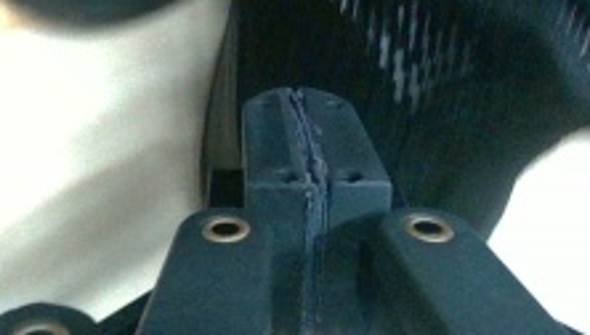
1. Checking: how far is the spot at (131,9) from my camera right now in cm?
The camera is 17.6 centimetres from the spot at (131,9).
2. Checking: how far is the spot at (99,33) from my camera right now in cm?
The camera is 19.4 centimetres from the spot at (99,33).
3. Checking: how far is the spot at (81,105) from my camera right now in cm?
The camera is 18.2 centimetres from the spot at (81,105).
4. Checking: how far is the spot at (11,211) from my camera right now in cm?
The camera is 16.4 centimetres from the spot at (11,211).
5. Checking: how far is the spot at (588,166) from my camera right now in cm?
The camera is 23.1 centimetres from the spot at (588,166).
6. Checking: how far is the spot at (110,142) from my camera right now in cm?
The camera is 18.1 centimetres from the spot at (110,142).
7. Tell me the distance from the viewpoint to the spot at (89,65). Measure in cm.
I'd estimate 18.8 centimetres.
